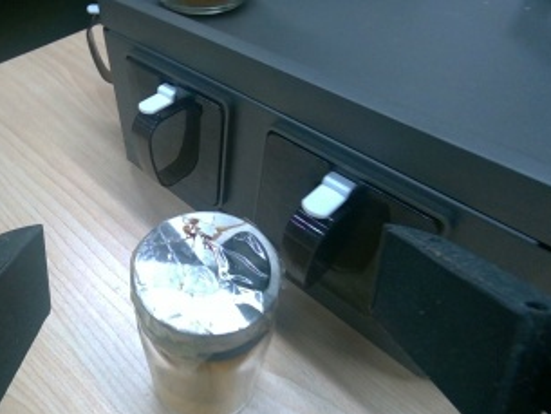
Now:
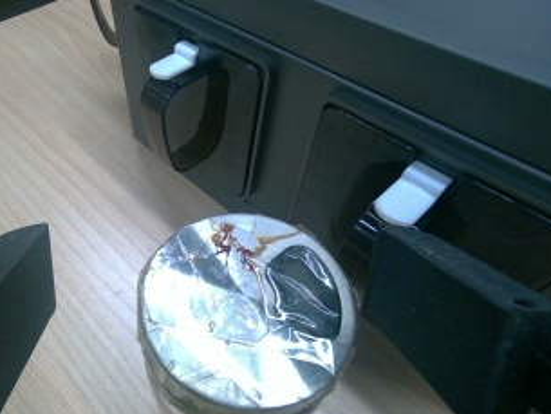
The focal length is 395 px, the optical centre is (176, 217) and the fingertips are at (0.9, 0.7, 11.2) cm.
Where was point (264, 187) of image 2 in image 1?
[233, 197]
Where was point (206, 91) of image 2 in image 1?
[185, 121]
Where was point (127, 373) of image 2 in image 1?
[124, 352]
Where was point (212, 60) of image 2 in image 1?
[187, 98]
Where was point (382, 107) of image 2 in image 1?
[308, 134]
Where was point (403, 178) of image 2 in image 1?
[323, 184]
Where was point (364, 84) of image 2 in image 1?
[295, 117]
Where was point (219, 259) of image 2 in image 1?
[187, 242]
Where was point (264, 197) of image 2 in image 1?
[233, 205]
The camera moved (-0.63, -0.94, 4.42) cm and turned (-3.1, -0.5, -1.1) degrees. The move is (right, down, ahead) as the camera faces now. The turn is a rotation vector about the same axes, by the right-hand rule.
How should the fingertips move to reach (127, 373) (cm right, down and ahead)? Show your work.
Same point in image 1: (124, 352)
Lens distortion: small
Without the rotation = (124, 352) rotated by (3.1, 0.5, 1.1) degrees = (126, 327)
Disparity in y = 327 - 373 = -46 px
Pixels from centre = 327 - 217 = 110 px
Depth = (focal length · move down - pixels from centre · move ahead) / disparity = (395 · (-0.94) - 110 · 4.42) / (-46) = (-371.3 - 486.2) / (-46) = -857.5 / (-46) = 18.6 cm
Right of the camera = (x - centre x) · depth / focal length = (127 - 176) · 18.6 / 395 = -2.3 cm
Down from the camera = (y - centre y) · depth / focal length = (373 - 217) · 18.6 / 395 = 7.3 cm
Offset = (right, down, depth) - fingertips = (-2.3, 7.3, 18.6) - (0.9, 0.7, 11.2) = (-3.2, 6.6, 7.4) cm
Would the fingertips close on that exact spot? no
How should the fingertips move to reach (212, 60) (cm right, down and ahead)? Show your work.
Same point in image 1: (187, 98)
Lens distortion: small
Without the rotation = (187, 98) rotated by (3.1, 0.5, 1.1) degrees = (193, 75)
Disparity in x = 193 - 212 = -19 px
Pixels from centre = 193 - 176 = 17 px
Depth = (focal length · move right - pixels from centre · move ahead) / disparity = (395 · (-0.63) - 17 · 4.42) / (-19) = (-248.85 - 75.14) / (-19) = -323.99 / (-19) = 17.1 cm
Right of the camera = (x - centre x) · depth / focal length = (212 - 176) · 17.1 / 395 = 1.6 cm
Down from the camera = (y - centre y) · depth / focal length = (60 - 217) · 17.1 / 395 = -6.8 cm
Offset = (right, down, depth) - fingertips = (1.6, -6.8, 17.1) - (0.9, 0.7, 11.2) = (0.7, -7.5, 5.9) cm
Would the fingertips close on that exact spot? no
